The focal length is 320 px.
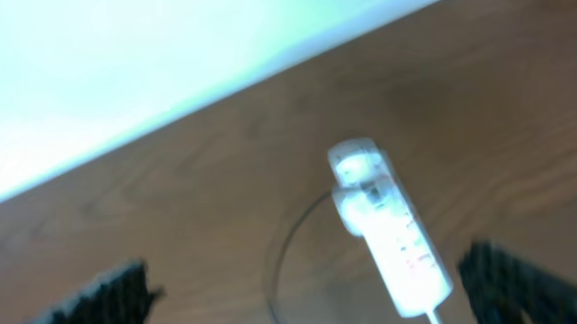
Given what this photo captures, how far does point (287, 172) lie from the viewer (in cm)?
49.0

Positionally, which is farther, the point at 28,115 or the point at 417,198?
the point at 28,115

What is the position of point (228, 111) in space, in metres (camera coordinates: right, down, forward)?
(-0.105, -0.089, 0.564)

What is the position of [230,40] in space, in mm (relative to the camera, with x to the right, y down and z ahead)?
(-87, -183, 481)

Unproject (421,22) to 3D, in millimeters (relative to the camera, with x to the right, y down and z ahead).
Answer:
(219, -231, 519)

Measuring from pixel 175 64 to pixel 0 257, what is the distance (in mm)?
494

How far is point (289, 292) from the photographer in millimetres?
428

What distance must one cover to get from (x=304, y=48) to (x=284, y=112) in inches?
4.59

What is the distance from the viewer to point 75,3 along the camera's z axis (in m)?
0.366

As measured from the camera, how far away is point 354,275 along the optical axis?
0.412 meters

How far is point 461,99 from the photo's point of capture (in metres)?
0.455

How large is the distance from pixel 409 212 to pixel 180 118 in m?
0.424

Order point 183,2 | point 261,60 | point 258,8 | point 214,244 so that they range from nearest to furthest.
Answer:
point 183,2 → point 258,8 → point 214,244 → point 261,60

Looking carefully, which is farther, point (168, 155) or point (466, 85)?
point (168, 155)

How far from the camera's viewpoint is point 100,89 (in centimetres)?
47.8

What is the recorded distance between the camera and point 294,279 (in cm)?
43.1

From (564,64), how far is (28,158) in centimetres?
85.1

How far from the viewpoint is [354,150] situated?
1.546ft

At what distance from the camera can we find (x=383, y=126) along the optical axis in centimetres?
47.4

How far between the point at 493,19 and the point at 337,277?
45.5 centimetres

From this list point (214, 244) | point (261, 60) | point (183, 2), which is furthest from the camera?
point (261, 60)

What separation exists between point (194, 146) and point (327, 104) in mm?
241
